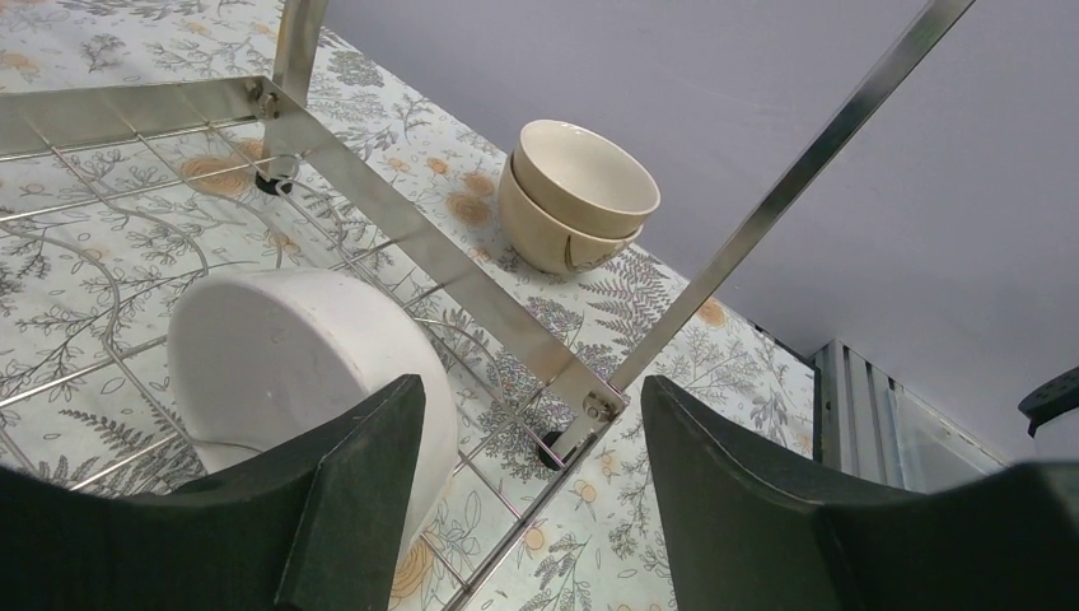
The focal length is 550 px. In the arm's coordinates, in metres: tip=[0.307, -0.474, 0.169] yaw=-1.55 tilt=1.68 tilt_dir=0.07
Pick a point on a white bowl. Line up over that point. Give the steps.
White bowl: at (585, 181)
Spot straight below the gripper: (462, 478)
Error right in the image ≈ 0.076 m
Error up in the image ≈ 0.285 m
Image right, in the arm's axes = (cos(yaw), sin(yaw)) = (cos(-1.55), sin(-1.55)) = (0.021, -1.000)
Image up, in the arm's axes = (-sin(yaw), cos(yaw)) = (1.000, 0.021)
Move = error right * image right + error up * image up = 0.076 * (0.021, -1.000) + 0.285 * (1.000, 0.021) = (0.287, -0.070) m
Target = tip + move = (0.307, -0.474) + (0.287, -0.070) = (0.594, -0.544) m
Length of the move = sqrt(0.287^2 + (-0.070)^2) = 0.295 m
Lined up already (within 0.02 m)? 0.295 >= 0.02, so no
